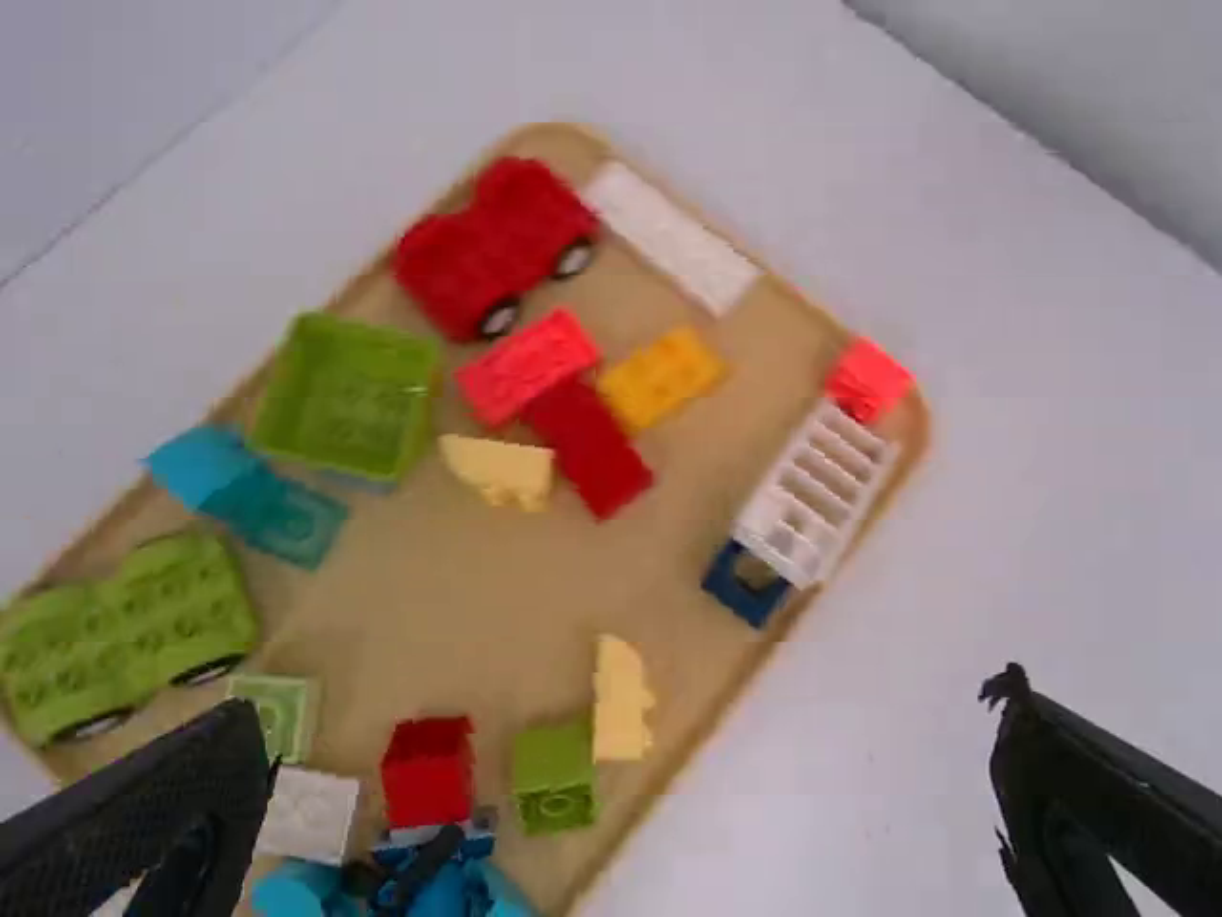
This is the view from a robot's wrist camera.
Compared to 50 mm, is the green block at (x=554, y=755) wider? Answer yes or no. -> No
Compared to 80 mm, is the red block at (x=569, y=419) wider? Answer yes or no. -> No
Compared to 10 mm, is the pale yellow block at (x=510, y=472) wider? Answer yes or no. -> Yes
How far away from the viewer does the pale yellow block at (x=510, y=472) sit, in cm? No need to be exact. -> 32 cm
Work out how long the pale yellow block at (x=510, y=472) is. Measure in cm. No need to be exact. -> 5 cm
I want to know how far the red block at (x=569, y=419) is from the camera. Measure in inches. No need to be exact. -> 13 in
